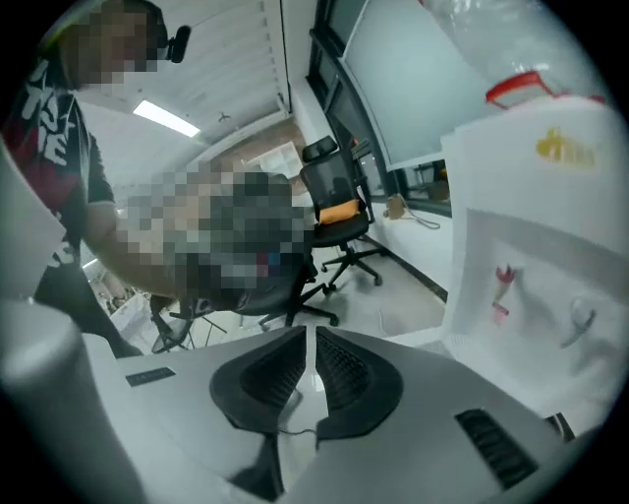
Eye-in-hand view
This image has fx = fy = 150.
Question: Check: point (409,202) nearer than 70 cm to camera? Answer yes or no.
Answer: No

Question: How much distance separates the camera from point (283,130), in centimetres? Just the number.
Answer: 257.2

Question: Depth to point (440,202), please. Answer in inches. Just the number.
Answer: 36.5

